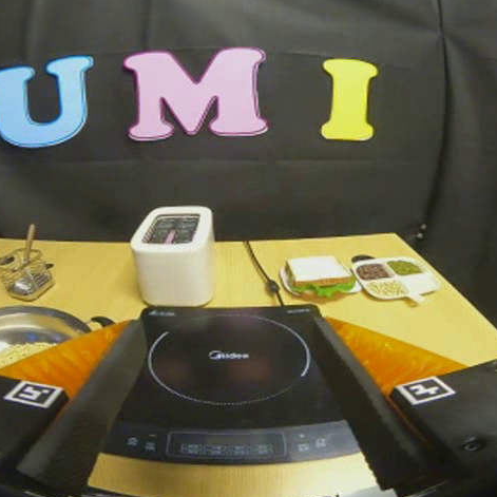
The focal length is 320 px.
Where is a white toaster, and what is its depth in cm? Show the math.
Position in the image: (175, 235)
Edge pixels: (133, 255), (212, 255)
Apparent size = 212 - 133 = 79 px
Real size ≈ 12.2 cm
Distance from the camera = focal length · real size / apparent size = 320 · 12.2 / 79 = 49.4 cm
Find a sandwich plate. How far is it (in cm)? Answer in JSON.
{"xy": [354, 288], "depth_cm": 53.1}
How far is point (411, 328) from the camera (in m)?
0.406
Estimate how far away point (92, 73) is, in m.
0.690
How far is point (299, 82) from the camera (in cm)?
71.4
